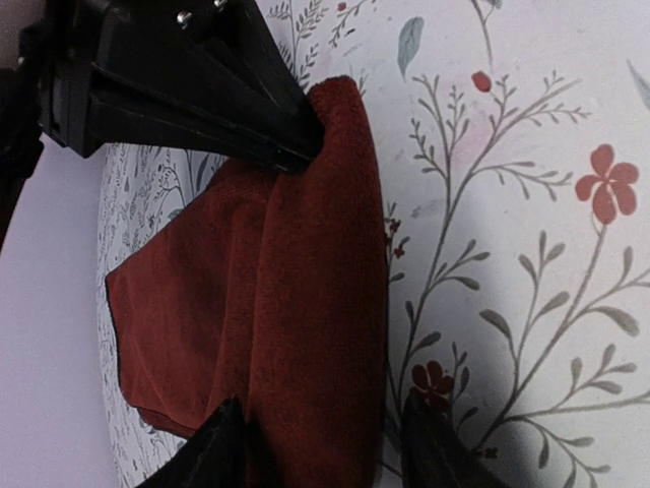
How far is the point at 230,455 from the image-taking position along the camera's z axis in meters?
0.07

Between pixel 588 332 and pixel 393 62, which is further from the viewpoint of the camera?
pixel 393 62

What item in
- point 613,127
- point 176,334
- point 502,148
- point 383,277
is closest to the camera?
point 613,127

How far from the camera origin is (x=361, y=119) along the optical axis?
0.373 ft

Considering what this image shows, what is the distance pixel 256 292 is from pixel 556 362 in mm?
89

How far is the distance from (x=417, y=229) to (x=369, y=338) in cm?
3.5

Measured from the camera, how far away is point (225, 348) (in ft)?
0.39

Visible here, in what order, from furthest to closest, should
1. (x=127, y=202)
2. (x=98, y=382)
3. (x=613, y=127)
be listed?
(x=98, y=382) > (x=127, y=202) > (x=613, y=127)

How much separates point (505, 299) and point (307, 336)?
0.180 ft

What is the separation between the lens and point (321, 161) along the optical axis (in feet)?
0.37

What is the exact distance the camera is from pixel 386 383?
103 millimetres

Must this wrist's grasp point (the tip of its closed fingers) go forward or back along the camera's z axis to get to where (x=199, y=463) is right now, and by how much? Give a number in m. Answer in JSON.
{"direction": "back", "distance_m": 0.034}

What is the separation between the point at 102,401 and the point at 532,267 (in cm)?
58.2

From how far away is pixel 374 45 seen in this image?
0.12 m

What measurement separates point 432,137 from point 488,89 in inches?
0.92

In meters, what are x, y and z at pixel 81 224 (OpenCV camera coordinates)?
(-0.415, -0.026, 0.500)

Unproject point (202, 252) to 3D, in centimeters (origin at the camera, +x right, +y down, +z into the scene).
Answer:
(-5.8, 0.7, 16.2)

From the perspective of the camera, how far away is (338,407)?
3.51 inches

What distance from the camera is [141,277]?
225 mm

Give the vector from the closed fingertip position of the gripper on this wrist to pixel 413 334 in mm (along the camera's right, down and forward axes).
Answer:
(27, -23, 5)

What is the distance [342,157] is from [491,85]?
0.171 ft

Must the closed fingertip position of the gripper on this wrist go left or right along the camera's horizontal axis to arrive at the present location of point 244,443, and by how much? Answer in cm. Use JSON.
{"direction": "left", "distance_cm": 2.4}

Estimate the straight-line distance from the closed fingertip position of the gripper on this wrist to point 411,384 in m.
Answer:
0.03

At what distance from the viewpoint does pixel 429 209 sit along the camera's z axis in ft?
0.33

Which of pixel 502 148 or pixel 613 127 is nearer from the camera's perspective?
pixel 613 127

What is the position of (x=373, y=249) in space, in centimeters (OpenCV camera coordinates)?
(1.5, 0.3, 10.4)

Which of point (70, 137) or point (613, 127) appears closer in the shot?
point (613, 127)
